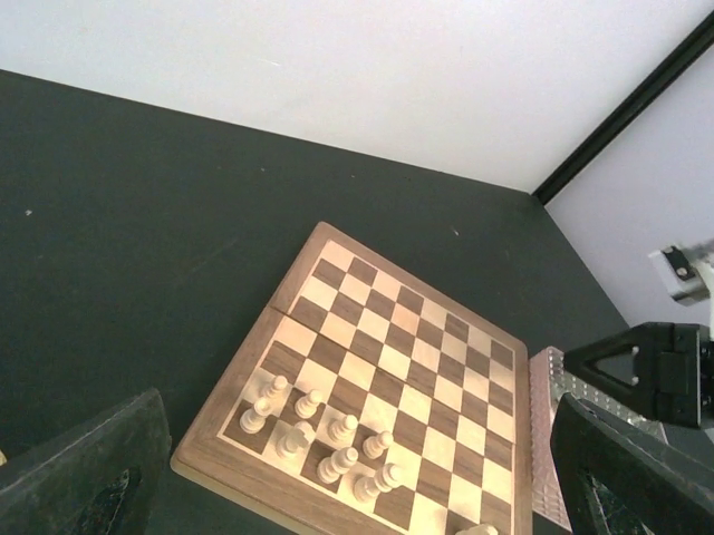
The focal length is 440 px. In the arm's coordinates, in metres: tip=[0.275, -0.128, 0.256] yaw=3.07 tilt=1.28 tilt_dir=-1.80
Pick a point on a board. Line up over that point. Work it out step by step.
Board: at (397, 357)
Going straight down, the gripper lands: below the image
Gap right in the image ≈ 0.146 m
Gap up in the image ≈ 0.193 m
Image right, in the arm's axes = (cos(yaw), sin(yaw)) = (cos(3.07), sin(3.07)) = (-0.997, 0.072)
Image up, in the arm's axes = (-sin(yaw), cos(yaw)) = (-0.072, -0.997)
Move = gap right * image right + gap up * image up = 0.146 * (-0.997, 0.072) + 0.193 * (-0.072, -0.997) = (-0.159, -0.182) m
Goal = tip + move = (0.275, -0.128) + (-0.159, -0.182) = (0.116, -0.310) m
Distance to move = sqrt((-0.159)^2 + (-0.182)^2) = 0.242 m
Lined up before moving (within 0.02 m)? 0.242 >= 0.02, so no
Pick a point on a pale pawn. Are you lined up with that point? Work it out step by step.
Pale pawn: at (375, 445)
Going straight down, the gripper lands: below the image
Gap right in the image ≈ 0.115 m
Gap up in the image ≈ 0.097 m
Image right, in the arm's axes = (cos(yaw), sin(yaw)) = (cos(3.07), sin(3.07)) = (-0.997, 0.072)
Image up, in the arm's axes = (-sin(yaw), cos(yaw)) = (-0.072, -0.997)
Move = gap right * image right + gap up * image up = 0.115 * (-0.997, 0.072) + 0.097 * (-0.072, -0.997) = (-0.122, -0.088) m
Goal = tip + move = (0.275, -0.128) + (-0.122, -0.088) = (0.153, -0.216) m
Distance to move = sqrt((-0.122)^2 + (-0.088)^2) = 0.150 m
Lined up (within 0.02 m)? 0.150 >= 0.02, so no
